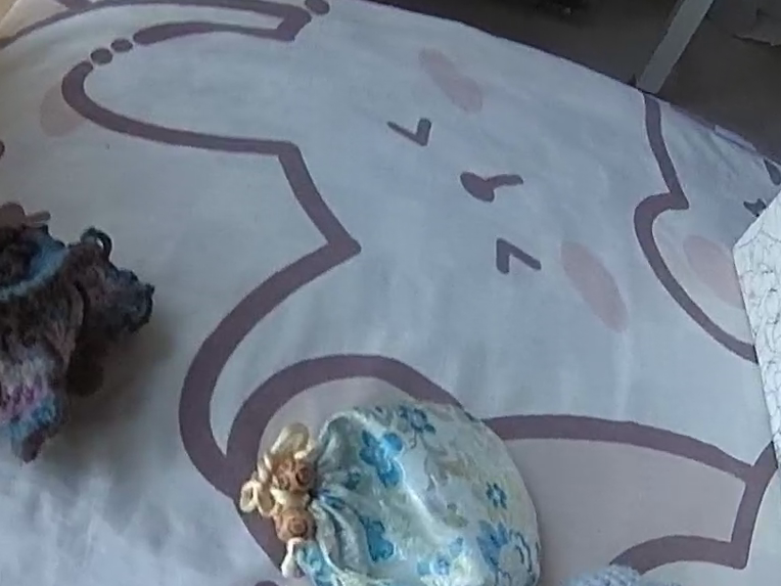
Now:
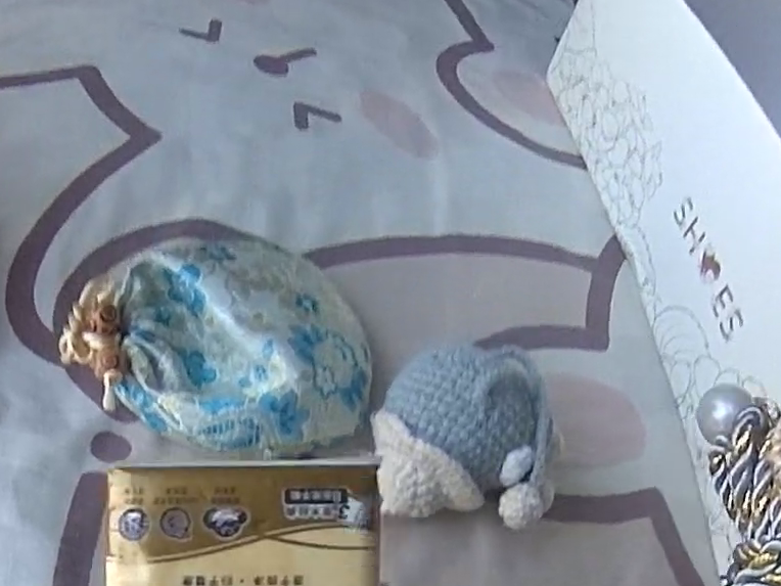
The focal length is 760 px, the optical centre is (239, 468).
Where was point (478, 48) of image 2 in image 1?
[674, 204]
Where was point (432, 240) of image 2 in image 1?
[610, 426]
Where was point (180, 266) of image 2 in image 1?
[382, 433]
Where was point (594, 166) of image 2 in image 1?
[766, 364]
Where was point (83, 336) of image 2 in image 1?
[270, 490]
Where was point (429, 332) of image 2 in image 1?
[594, 531]
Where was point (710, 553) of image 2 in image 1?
out of view
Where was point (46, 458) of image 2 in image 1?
out of view
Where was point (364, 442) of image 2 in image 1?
out of view
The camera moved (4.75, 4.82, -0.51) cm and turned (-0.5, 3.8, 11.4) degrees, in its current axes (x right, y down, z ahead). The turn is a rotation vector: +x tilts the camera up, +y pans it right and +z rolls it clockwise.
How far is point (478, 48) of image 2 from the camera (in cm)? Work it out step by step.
Same point in image 1: (674, 204)
Lens distortion: too large to triangulate
Depth ≈ 36.0 cm
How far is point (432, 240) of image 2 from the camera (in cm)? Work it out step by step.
Same point in image 1: (610, 426)
Lens distortion: too large to triangulate
Depth ≈ 30.2 cm
